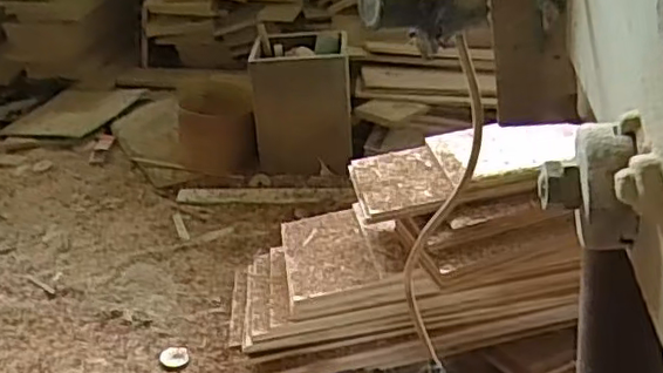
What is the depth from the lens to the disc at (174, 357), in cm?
127.6
